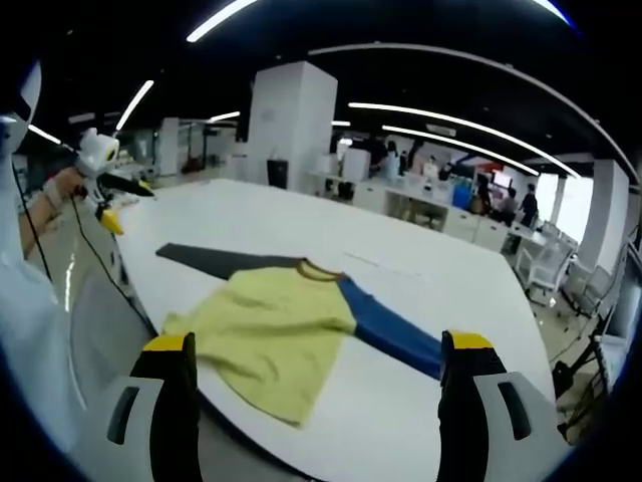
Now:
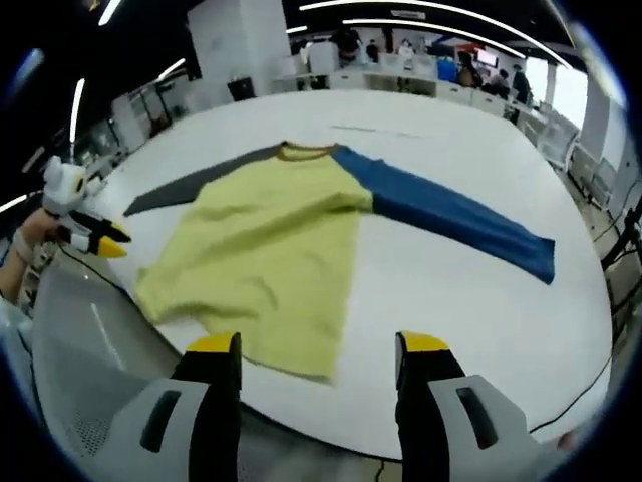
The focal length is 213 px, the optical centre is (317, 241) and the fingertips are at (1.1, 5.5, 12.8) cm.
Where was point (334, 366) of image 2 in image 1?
[305, 418]
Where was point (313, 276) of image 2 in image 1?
[305, 367]
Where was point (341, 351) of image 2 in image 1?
[312, 412]
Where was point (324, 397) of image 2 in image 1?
[294, 435]
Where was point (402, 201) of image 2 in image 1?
[378, 333]
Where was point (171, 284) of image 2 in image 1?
[200, 339]
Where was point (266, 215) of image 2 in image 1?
[281, 318]
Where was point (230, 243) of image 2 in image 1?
[252, 329]
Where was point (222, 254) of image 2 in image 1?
[244, 334]
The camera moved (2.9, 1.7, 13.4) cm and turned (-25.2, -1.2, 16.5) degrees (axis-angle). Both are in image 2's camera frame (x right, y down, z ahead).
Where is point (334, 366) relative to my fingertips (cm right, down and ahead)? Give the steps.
In image 1: (305, 418)
Lens distortion: too large to triangulate
Estimated depth ≈ 15.8 cm
Right of the camera ≈ 1.5 cm
Down from the camera ≈ 10.6 cm
From the fingertips = (right, down, depth) − fingertips = (1.5, 10.6, 15.8) − (1.1, 5.5, 12.8) = (0.4, 5.1, 3.0) cm
Is that point where the fingertips would close? no
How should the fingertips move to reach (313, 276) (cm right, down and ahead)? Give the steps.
In image 1: (305, 367)
Lens distortion: too large to triangulate
Estimated depth ≈ 21.8 cm
Right of the camera = (x − centre x) × depth / focal length = (313 − 317) × 21.8 / 213 = -0.4 cm
Down from the camera = (y − centre y) × depth / focal length = (276 − 241) × 21.8 / 213 = 3.6 cm
From the fingertips = (right, down, depth) − fingertips = (-0.4, 3.6, 21.8) − (1.1, 5.5, 12.8) = (-1.5, -1.9, 9.0) cm
Is that point where the fingertips would close? no
